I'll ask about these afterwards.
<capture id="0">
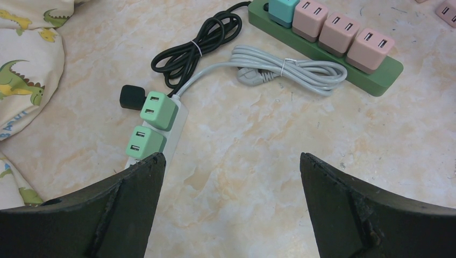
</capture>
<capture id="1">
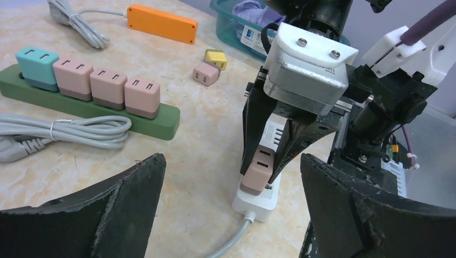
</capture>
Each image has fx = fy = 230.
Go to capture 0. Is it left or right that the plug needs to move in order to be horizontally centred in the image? Left
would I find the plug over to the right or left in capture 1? Left
